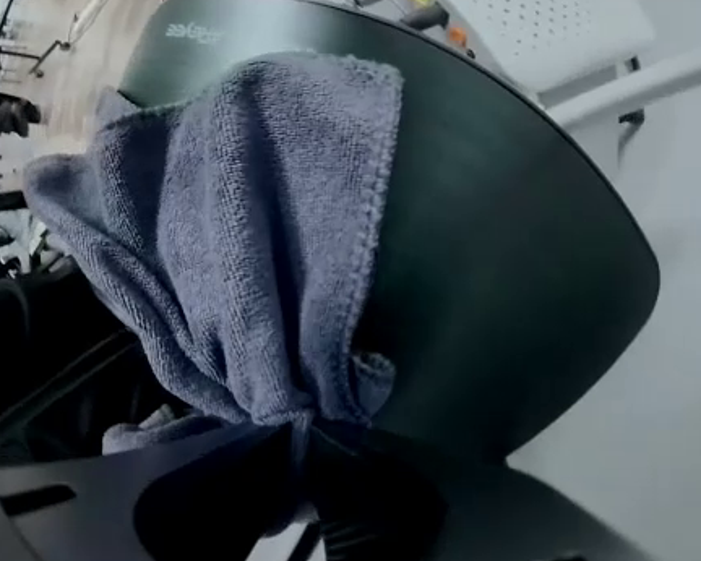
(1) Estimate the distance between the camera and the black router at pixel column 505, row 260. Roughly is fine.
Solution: 3 inches
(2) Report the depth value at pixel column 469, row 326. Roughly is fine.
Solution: 3 inches
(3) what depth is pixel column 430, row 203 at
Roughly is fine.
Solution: 3 inches
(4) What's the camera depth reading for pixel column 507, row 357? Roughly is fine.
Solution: 3 inches
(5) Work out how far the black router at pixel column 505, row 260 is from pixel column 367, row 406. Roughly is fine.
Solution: 3 inches
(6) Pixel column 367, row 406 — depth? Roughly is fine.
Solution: 4 inches
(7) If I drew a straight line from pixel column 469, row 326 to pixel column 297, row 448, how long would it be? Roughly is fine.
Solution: 3 inches
